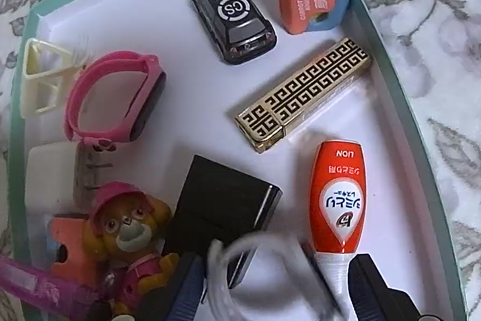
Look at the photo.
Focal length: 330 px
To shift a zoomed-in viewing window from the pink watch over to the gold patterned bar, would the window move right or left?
right

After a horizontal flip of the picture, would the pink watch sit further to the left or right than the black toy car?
right

